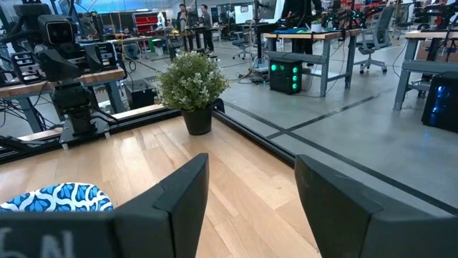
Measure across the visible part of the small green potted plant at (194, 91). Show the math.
True span: about 14.4 cm
Edge pixels: (178, 108), (219, 68)
Apparent span = sqrt((219 - 178)^2 + (108 - 68)^2) = 57 px
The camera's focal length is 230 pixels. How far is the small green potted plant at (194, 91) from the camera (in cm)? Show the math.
Depth = focal length * true span / apparent span = 230 * 14.4 / 57 = 58.1 cm
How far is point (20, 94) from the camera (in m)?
1.52
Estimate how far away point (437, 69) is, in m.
2.41
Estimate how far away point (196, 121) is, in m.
0.61
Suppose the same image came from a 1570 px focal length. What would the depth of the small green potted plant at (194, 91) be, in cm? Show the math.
Depth = focal length * true span / apparent span = 1570 * 14.4 / 57 = 396.6 cm
